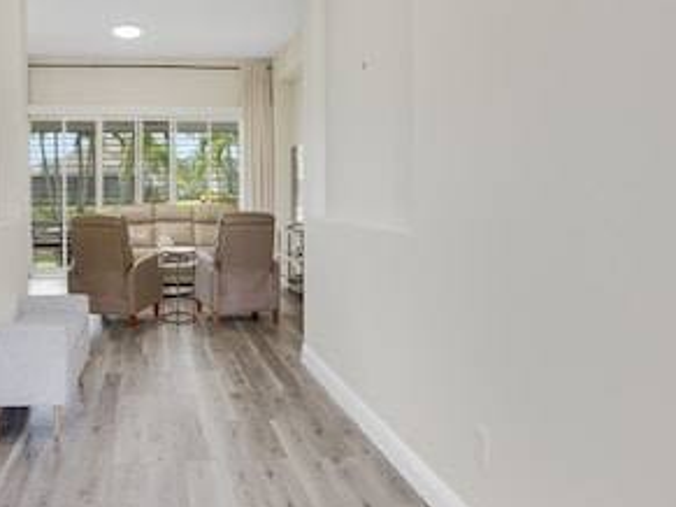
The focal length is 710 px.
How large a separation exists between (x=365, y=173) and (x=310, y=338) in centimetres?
129

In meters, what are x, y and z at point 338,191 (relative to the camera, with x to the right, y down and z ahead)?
(-0.02, -0.37, 4.17)

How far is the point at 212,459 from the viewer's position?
118 inches

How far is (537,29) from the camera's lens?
190 cm

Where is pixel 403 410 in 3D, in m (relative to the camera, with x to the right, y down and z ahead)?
(0.23, 0.61, 2.96)

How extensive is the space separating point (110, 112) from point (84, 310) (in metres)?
5.19

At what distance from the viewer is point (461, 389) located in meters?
2.44

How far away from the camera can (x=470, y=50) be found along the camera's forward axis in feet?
7.44

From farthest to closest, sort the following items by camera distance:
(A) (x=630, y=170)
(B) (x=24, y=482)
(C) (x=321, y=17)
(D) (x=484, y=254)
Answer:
(C) (x=321, y=17)
(B) (x=24, y=482)
(D) (x=484, y=254)
(A) (x=630, y=170)

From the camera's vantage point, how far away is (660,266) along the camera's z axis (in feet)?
5.05

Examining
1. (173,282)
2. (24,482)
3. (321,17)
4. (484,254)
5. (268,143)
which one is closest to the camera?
(484,254)

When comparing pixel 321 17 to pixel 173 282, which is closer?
pixel 321 17

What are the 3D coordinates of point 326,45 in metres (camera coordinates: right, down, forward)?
(-0.08, -1.27, 4.26)

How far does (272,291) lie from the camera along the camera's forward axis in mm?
6057

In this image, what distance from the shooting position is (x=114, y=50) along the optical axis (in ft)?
26.1

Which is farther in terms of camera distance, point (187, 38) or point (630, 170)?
point (187, 38)

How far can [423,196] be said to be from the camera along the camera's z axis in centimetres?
267

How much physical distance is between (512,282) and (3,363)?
221 cm

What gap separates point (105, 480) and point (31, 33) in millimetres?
5718

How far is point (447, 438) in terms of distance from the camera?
8.42ft

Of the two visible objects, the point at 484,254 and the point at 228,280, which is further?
the point at 228,280

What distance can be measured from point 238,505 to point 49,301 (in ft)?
6.64

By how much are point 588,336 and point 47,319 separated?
2.81 metres
